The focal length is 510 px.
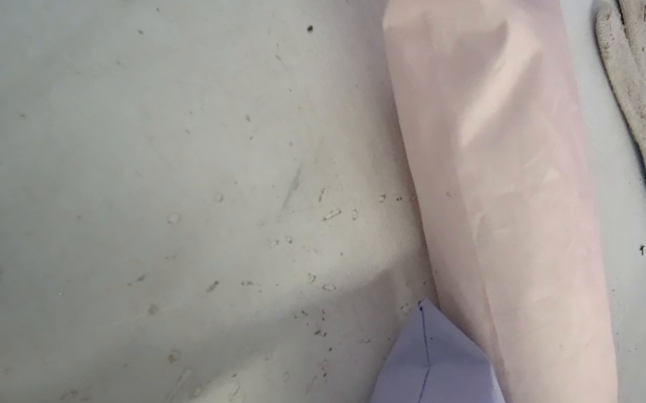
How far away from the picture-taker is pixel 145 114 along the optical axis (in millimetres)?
125

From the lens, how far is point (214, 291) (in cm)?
12.7

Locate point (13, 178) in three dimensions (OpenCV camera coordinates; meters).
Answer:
(-0.056, -0.002, 0.111)

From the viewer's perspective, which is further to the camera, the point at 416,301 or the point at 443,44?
the point at 416,301

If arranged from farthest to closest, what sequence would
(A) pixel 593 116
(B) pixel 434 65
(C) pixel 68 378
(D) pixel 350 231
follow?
(A) pixel 593 116
(D) pixel 350 231
(B) pixel 434 65
(C) pixel 68 378

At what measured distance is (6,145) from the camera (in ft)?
0.366

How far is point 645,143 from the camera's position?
25.8 centimetres

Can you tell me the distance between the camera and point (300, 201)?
0.467 feet

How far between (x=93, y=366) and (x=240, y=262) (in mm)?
37

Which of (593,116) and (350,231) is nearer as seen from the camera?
(350,231)

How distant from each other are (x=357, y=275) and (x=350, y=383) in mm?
29

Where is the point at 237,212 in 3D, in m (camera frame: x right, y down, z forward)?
(-0.020, 0.004, 0.132)

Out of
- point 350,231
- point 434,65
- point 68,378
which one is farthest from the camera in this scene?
point 350,231

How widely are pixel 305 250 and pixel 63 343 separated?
0.188 ft

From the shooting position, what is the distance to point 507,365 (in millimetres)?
138

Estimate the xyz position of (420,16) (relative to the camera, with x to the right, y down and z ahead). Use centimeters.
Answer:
(2.4, -4.0, 12.8)

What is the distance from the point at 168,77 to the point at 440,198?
0.070 meters

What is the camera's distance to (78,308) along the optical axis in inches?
4.43

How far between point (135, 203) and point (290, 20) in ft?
0.200

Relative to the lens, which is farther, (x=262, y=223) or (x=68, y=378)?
(x=262, y=223)

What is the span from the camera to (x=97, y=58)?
12.2cm

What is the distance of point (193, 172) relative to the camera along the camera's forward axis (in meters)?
0.128

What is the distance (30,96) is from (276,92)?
0.171ft
